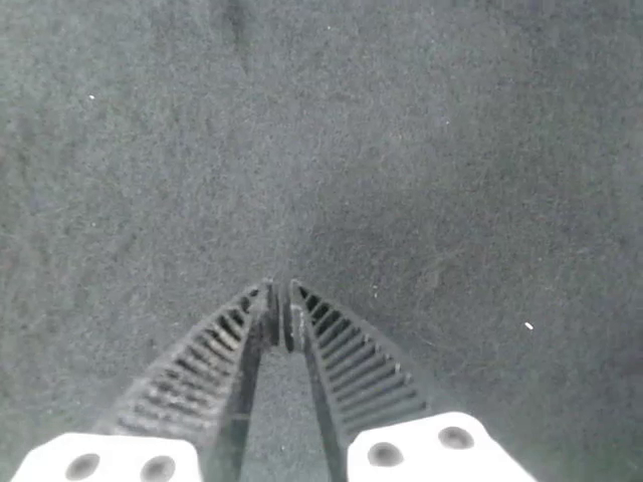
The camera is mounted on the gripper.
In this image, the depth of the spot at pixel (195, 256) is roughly 14.2 centimeters.
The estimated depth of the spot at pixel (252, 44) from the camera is 14.1 centimeters.
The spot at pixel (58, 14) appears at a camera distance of 14.2 centimeters.
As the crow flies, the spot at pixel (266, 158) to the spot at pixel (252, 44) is 3.5 centimeters.
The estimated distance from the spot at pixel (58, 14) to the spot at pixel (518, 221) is 15.6 centimeters.
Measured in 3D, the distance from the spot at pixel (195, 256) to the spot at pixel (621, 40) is 14.8 centimeters.
